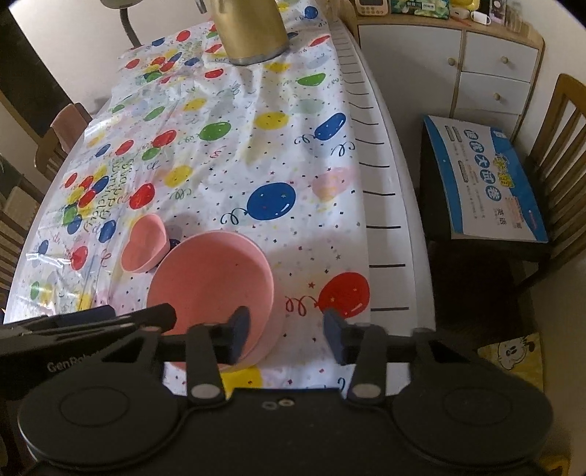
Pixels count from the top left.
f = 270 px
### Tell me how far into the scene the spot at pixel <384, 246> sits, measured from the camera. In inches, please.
9.1in

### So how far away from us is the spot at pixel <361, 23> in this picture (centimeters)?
45.9cm

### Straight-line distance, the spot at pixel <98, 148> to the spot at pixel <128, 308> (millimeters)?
450mm

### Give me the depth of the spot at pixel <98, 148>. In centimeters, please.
48.6cm

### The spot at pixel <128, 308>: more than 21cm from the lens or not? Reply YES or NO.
YES

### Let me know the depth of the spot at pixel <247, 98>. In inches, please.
15.6in

